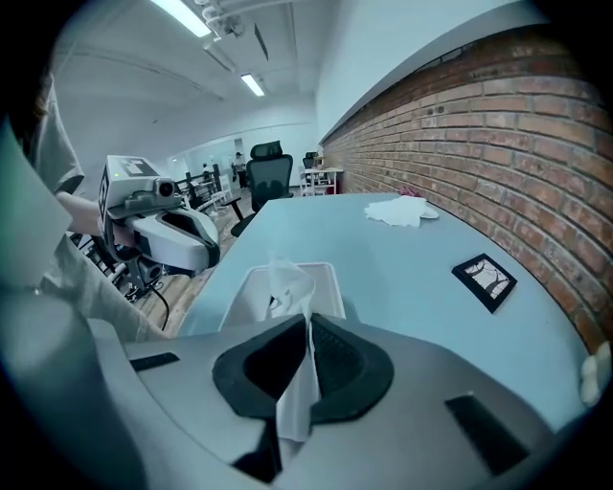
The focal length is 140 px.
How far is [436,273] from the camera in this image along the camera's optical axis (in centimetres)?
22.1

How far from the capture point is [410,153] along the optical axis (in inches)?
25.02

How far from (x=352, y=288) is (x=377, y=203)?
453 mm

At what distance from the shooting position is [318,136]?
3.48m

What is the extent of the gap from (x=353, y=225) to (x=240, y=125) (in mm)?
5239

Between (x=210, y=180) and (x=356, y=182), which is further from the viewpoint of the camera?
(x=210, y=180)

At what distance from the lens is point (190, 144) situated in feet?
11.64

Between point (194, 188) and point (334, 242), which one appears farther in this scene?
point (194, 188)

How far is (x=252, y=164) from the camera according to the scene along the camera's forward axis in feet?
4.45

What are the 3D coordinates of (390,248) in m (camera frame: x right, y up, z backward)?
(0.184, -0.010, -0.302)

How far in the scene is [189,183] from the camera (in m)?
2.85

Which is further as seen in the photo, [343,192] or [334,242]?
[343,192]

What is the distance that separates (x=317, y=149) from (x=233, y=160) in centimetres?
274.3

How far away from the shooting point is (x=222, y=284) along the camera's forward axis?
0.25 meters

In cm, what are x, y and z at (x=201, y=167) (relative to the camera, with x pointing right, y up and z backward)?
(-377.1, 267.8, -405.7)

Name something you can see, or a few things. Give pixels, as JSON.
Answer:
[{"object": "tissue box", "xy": [241, 294]}]

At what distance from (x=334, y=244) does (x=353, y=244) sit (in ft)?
0.15

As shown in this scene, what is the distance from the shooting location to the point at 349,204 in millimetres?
575
